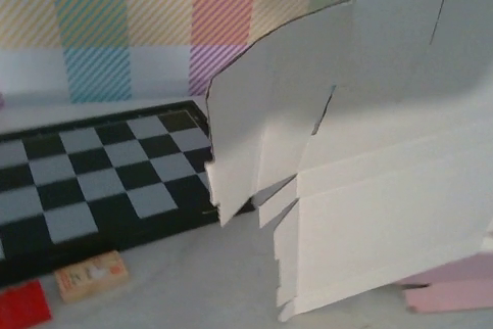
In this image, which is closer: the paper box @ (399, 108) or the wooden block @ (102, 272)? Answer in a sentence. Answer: Comparing the paper box @ (399, 108) with the wooden block @ (102, 272), the nearer to the camera is the paper box.
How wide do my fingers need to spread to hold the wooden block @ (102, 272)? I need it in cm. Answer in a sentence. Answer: In reality, the wooden block @ (102, 272) is 3.1 cm wide.
